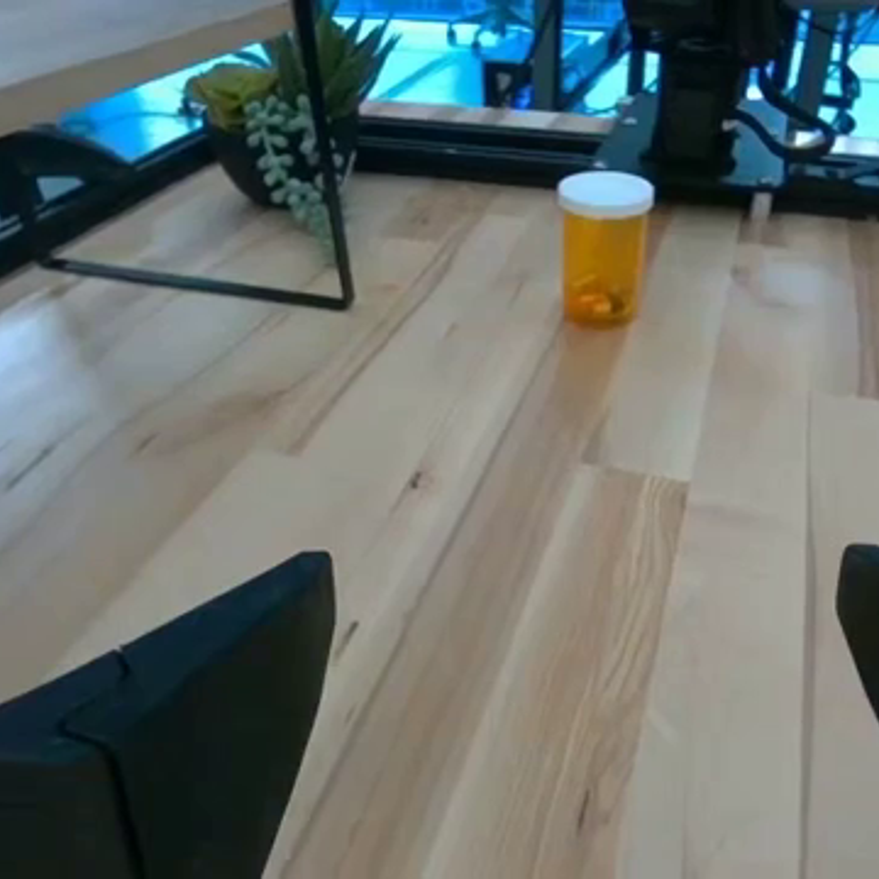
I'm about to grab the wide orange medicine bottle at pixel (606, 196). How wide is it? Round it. ~4 cm
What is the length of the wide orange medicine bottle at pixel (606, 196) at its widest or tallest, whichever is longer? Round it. ~7 cm
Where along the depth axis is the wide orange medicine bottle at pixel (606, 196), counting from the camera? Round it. ~37 cm
